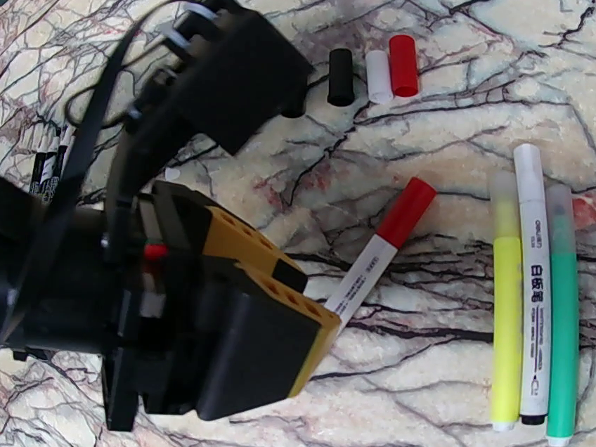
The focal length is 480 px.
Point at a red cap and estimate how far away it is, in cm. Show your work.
Pixel: (416, 198)
Opposite edges: (386, 241), (426, 183)
Size in the image = √((426 − 386)² + (241 − 183)²) = 70 px
True size ≈ 3.8 cm
Distance from the camera = focal length × true size ÷ size in the image = 480 × 3.8 ÷ 70 = 26.1 cm
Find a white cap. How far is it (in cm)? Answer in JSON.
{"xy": [528, 170], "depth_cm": 21.9}
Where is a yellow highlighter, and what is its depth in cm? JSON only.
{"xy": [504, 190], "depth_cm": 23.5}
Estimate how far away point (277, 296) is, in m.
0.166
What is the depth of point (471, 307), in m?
0.237
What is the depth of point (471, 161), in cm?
24.8
